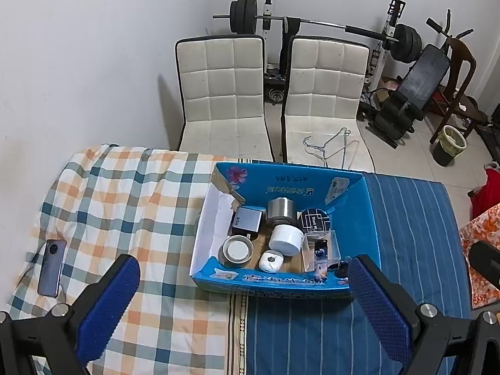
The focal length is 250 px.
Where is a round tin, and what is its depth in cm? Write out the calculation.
Location: (238, 250)
Edges: (220, 249), (253, 252)
Size in the image = √((253 - 220)² + (252 - 249)²) = 33 px
Real size ≈ 6.9 cm
Depth = focal length · real size / size in the image = 250 · 6.9 / 33 = 52.3 cm
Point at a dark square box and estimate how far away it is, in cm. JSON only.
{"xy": [247, 221], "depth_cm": 54.8}
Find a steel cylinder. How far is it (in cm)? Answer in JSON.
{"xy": [281, 211], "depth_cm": 53.1}
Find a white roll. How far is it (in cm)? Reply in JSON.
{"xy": [285, 240], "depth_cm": 49.3}
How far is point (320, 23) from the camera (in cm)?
161.1
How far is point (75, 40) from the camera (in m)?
0.548
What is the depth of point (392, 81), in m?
1.873
